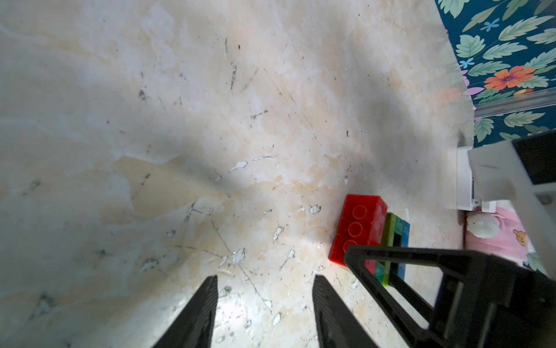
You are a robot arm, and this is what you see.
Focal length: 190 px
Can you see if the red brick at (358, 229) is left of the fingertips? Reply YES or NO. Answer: NO
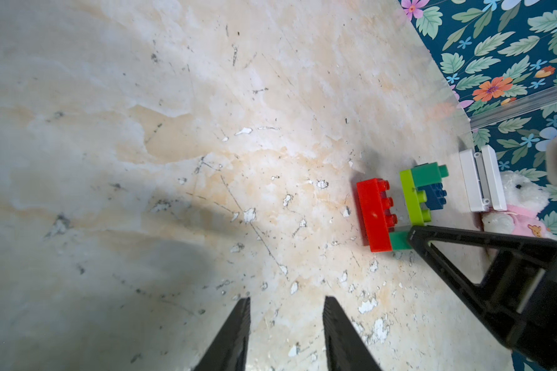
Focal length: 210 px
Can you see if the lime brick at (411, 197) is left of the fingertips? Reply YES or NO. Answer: NO
